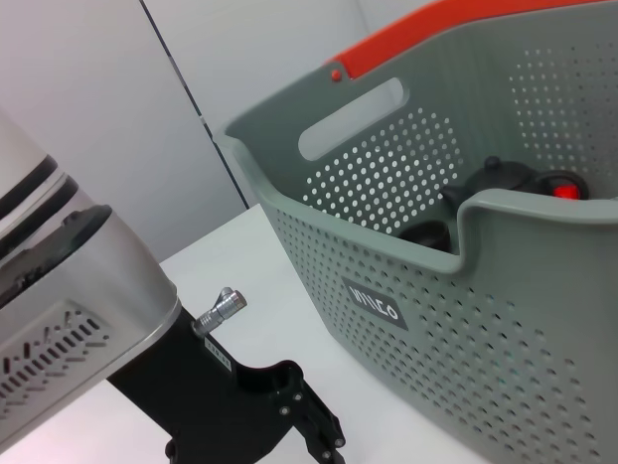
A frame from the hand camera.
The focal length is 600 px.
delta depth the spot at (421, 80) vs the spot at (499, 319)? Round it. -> 11 inches
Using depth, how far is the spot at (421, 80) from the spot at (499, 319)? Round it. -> 13 inches
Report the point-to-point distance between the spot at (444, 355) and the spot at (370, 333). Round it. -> 3 inches
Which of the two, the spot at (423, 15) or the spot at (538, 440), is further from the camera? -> the spot at (423, 15)
